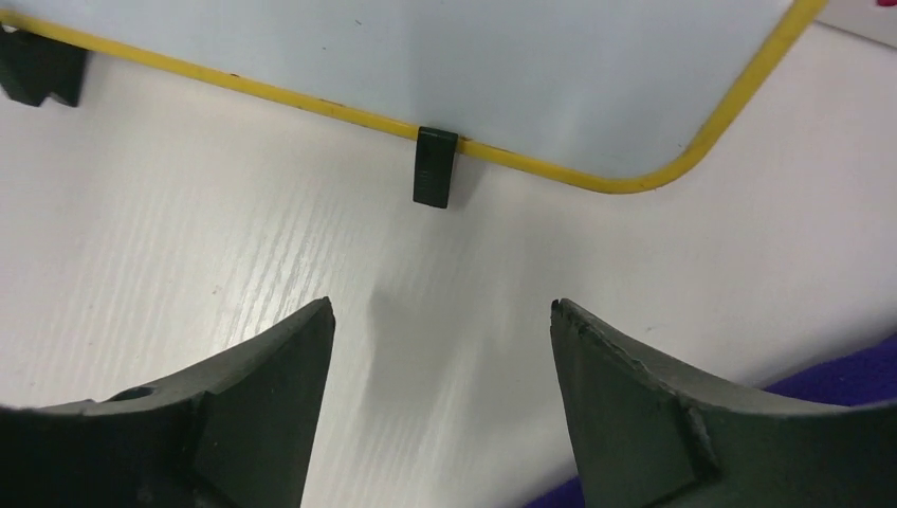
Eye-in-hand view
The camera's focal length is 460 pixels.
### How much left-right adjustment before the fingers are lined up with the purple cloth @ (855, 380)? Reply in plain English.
The lateral offset of the purple cloth @ (855, 380) from the gripper fingertips is 6.0 in right.

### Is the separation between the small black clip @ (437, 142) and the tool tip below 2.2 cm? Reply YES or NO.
NO.

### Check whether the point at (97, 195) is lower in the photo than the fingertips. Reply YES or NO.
NO.

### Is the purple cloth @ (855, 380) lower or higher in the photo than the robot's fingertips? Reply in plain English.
The purple cloth @ (855, 380) is lower in the photo.

